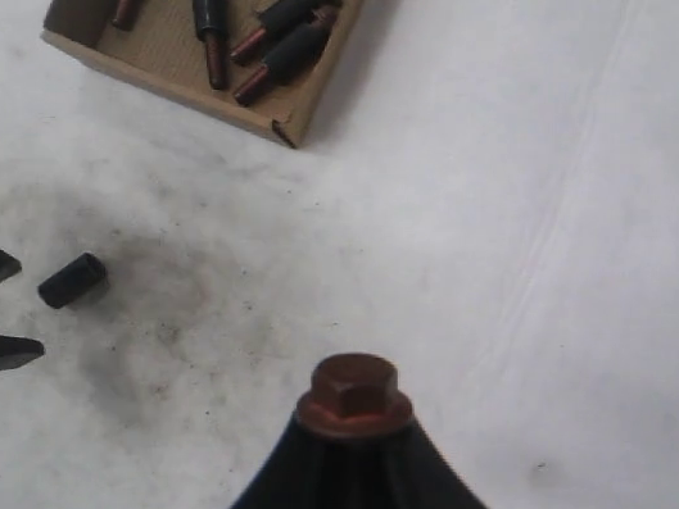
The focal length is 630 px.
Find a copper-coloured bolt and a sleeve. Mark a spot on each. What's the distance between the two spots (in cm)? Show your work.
Copper-coloured bolt: at (354, 396), depth: about 10.1 cm
Sleeve: at (71, 278), depth: about 35.8 cm
Difference across the image: about 16.1 cm
Depth difference = 35.8 - 10.1 = 25.7 cm
Straight-line distance = sqrt(difference across the image^2 + depth difference^2) = sqrt(16.1^2 + 25.7^2) = 30.3 cm
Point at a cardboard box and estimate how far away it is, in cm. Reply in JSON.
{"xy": [173, 87], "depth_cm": 33.8}
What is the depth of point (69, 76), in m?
0.39
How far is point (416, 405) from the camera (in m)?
0.33
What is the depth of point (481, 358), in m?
0.33
